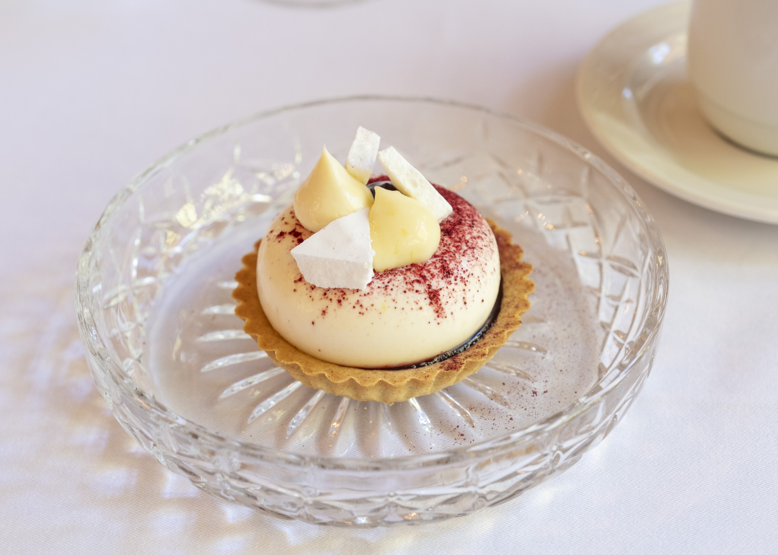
What's the depth to the crystal glass dish? Round it. 29 centimetres
need distance the crystal glass dish at (356, 441) to the white meringue shard at (338, 253)
Round it. 5 centimetres
How far is the white meringue shard at (338, 253) from where the picture was taken? Round it. 28 centimetres
Looking at this photo, what's the depth of the surface at (439, 426)? Round it. 29 centimetres
